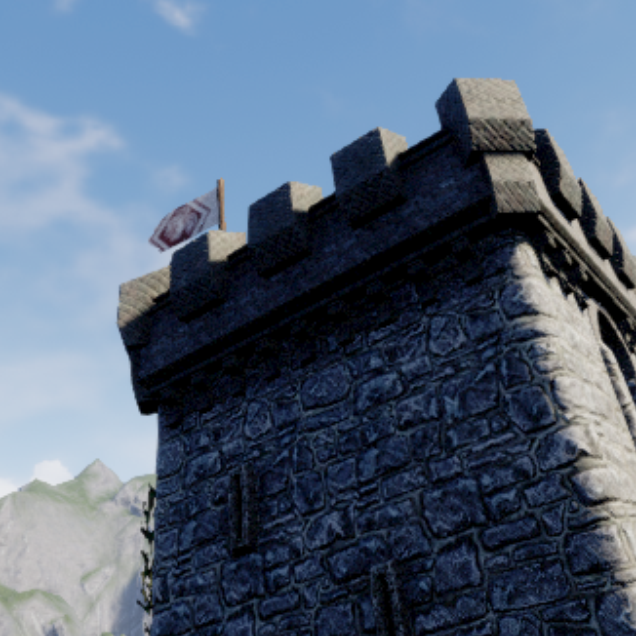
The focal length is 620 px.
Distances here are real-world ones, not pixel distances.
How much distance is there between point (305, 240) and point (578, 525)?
7717 mm

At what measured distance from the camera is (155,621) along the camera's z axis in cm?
1417

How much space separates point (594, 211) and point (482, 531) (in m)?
8.67

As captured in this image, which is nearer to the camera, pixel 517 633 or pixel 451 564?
pixel 517 633

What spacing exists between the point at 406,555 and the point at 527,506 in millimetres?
2293

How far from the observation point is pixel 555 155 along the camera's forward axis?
12.9 metres

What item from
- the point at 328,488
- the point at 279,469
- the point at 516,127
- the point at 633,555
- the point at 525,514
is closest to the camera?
the point at 633,555

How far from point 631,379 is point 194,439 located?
34.7ft

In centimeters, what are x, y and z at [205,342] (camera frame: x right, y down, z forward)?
(-245, 49, 1503)

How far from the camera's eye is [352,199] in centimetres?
1283

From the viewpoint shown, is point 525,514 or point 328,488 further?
point 328,488

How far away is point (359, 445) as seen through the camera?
12050 millimetres

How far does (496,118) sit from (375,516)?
25.0 feet

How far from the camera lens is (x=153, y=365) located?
1612 centimetres

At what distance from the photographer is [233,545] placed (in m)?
13.1

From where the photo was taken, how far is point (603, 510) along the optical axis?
8972 mm

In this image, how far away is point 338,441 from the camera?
40.7ft

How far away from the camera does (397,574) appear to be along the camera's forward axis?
10.8 metres

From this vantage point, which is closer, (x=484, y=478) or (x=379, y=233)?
(x=484, y=478)

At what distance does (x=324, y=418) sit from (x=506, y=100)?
7272 millimetres

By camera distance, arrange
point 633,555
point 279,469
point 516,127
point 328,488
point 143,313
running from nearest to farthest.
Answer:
point 633,555 < point 516,127 < point 328,488 < point 279,469 < point 143,313

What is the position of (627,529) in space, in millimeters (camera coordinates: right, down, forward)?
(4500, 3076, 8931)

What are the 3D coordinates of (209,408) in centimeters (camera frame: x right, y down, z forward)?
(-230, 195, 1494)
